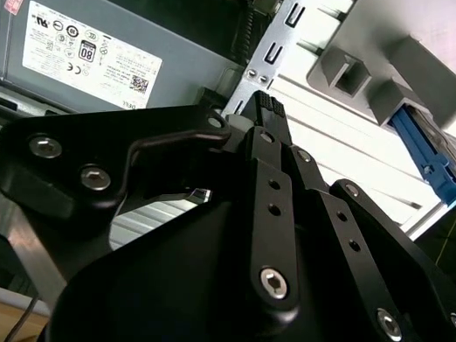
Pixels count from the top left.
**Question:** Give the true size of the sticker at pixel [67, 51] along its longest axis. Answer in a sentence.
**Answer:** Taking its longest dimension, the sticker at pixel [67, 51] measures about 0.077 meters.

**Question:** Along the viewing direction, how far away is the grey box at pixel [139, 1]? Answer in a sentence.
**Answer:** The depth of the grey box at pixel [139, 1] is 0.207 meters.

**Question:** At what distance from the camera does the sticker at pixel [67, 51] appear? Answer in a sentence.
**Answer:** From the viewpoint of this photo, the sticker at pixel [67, 51] is 0.203 meters away.

